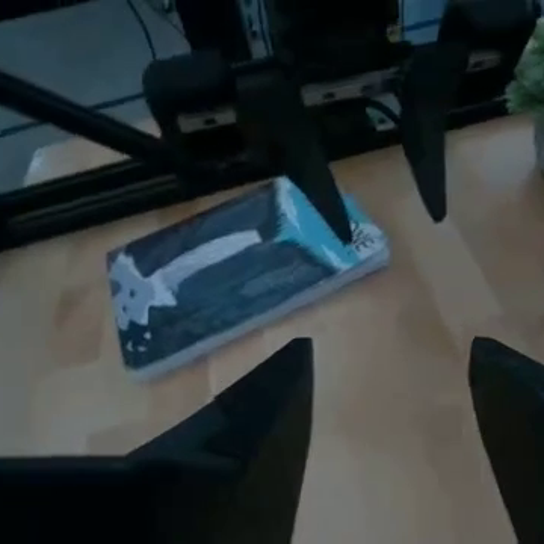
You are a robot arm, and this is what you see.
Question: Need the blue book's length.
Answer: Approx. 0.216 m.

